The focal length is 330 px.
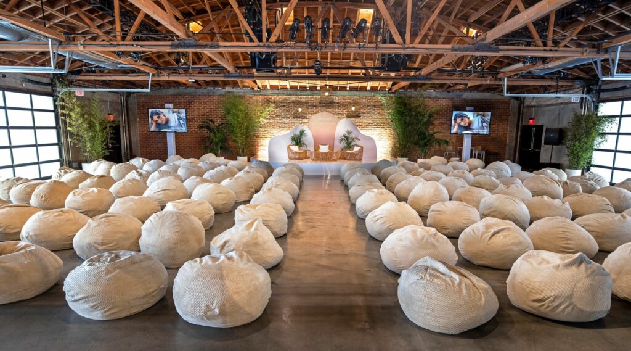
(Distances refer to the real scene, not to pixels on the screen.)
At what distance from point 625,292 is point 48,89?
13225mm

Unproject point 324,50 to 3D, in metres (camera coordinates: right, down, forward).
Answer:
(0.17, -2.31, 6.10)

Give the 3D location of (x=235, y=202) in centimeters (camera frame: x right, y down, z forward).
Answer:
(-166, 55, 684)

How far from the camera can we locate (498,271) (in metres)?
3.79

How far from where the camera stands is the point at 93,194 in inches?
213

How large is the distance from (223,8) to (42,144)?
6.73 m

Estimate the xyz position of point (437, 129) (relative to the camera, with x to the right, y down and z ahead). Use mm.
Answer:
(5185, -1933, 13914)

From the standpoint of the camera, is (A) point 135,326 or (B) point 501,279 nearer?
(A) point 135,326

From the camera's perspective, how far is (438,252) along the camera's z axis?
3.56 metres

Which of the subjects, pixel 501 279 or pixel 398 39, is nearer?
pixel 501 279

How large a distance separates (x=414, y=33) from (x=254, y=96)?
7.93 meters

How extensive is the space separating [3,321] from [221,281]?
1.88 metres

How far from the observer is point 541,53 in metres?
5.86

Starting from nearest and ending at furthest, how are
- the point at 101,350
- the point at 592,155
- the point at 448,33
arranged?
the point at 101,350
the point at 448,33
the point at 592,155

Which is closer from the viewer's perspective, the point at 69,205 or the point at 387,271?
the point at 387,271

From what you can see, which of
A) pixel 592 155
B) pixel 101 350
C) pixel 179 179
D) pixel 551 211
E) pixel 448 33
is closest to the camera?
pixel 101 350

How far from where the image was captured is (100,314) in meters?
2.75

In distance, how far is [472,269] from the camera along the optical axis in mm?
3836

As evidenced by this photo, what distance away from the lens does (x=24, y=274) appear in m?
3.03

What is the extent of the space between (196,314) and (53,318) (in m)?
1.30

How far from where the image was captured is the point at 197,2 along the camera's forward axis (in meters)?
7.78

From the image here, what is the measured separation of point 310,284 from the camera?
3477 mm

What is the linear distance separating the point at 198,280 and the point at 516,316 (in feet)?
9.08
